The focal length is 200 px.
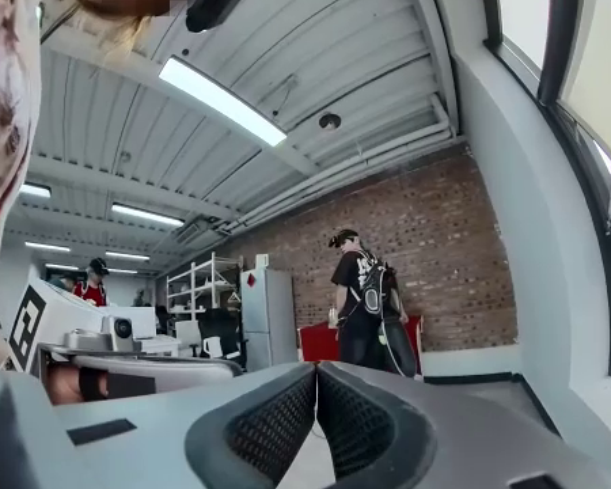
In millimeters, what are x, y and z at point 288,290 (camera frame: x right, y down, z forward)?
(-248, 651, 2880)

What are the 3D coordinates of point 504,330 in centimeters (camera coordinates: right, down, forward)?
(185.9, 79.1, 131.9)

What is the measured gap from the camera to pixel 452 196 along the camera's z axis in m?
1.864

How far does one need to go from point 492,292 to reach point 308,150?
2632mm

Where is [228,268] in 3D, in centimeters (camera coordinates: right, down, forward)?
(-145.8, 44.0, 375.3)

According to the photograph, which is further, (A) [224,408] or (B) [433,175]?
(B) [433,175]

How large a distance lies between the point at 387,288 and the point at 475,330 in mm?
1139

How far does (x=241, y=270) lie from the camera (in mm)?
3732

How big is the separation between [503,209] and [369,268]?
4.337 feet

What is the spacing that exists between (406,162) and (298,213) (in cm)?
173.5

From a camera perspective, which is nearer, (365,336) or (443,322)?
(365,336)

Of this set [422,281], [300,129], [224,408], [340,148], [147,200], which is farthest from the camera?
[147,200]

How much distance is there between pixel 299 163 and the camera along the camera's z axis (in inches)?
101.42

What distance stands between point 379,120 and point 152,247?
5830 mm

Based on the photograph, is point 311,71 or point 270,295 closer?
point 311,71

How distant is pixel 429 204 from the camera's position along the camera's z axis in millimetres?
2012

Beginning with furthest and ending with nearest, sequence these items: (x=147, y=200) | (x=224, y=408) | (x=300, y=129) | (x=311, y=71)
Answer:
1. (x=147, y=200)
2. (x=300, y=129)
3. (x=311, y=71)
4. (x=224, y=408)

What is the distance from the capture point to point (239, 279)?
3.610 m

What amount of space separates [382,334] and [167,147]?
9.763 feet

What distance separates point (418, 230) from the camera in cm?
204.8

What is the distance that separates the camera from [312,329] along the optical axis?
1.965 metres

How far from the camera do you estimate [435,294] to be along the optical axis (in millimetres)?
1822

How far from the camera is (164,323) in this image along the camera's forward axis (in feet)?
14.303
